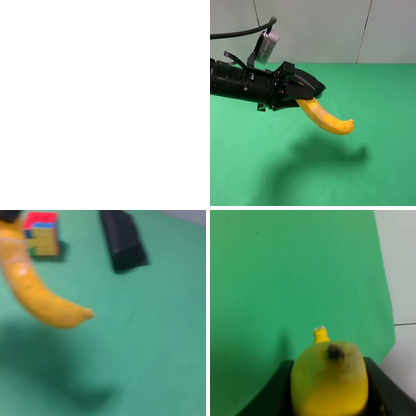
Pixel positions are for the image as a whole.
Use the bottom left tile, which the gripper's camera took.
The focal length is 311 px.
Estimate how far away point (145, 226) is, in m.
0.651
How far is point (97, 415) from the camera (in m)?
0.378
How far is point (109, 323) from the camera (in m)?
0.477
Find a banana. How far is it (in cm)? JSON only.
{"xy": [28, 287], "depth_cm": 32.7}
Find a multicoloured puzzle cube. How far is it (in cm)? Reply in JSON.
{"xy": [42, 233], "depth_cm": 56.2}
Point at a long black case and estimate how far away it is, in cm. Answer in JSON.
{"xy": [123, 238], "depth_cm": 55.1}
